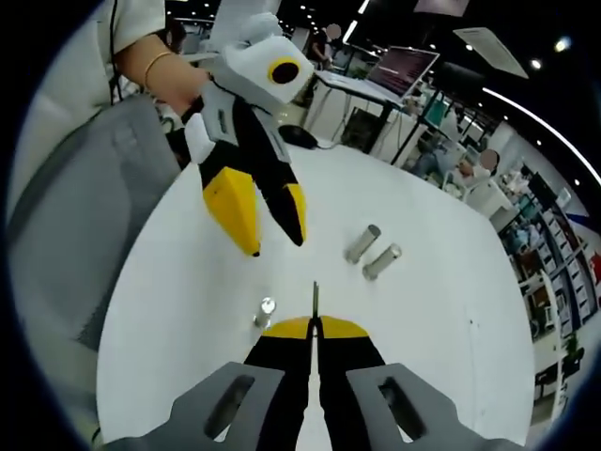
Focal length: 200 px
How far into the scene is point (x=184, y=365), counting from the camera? Looking through the camera, point (x=184, y=365) is about 131 mm away.
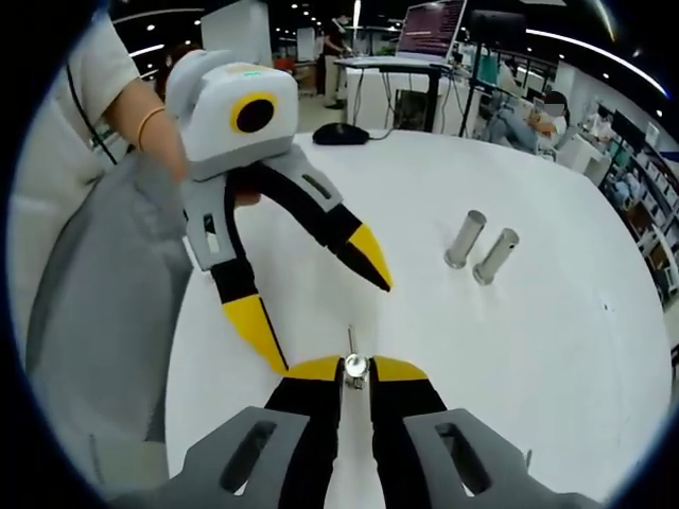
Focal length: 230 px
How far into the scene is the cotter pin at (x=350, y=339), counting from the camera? Looking through the camera, the cotter pin at (x=350, y=339) is about 171 mm away.
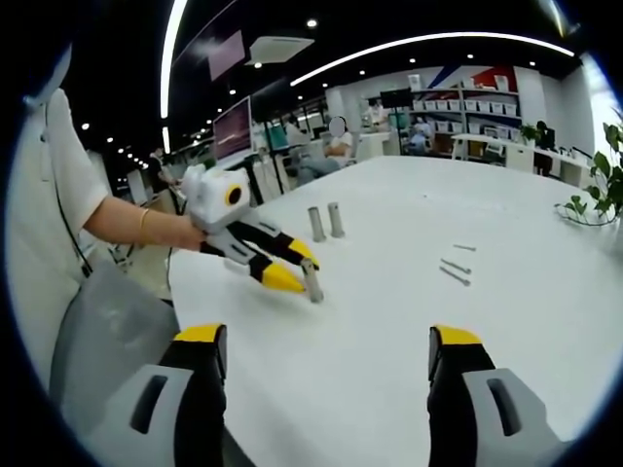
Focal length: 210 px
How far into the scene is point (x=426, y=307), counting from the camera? Looking through the camera, point (x=426, y=307) is about 206 mm away.
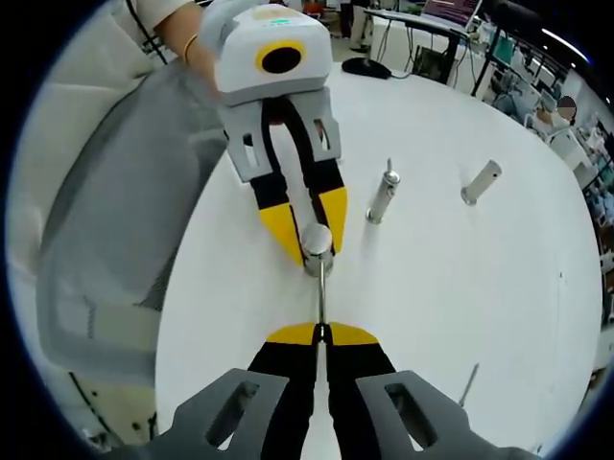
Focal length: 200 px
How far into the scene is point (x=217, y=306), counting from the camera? Looking through the camera, point (x=217, y=306) is about 165 mm away.
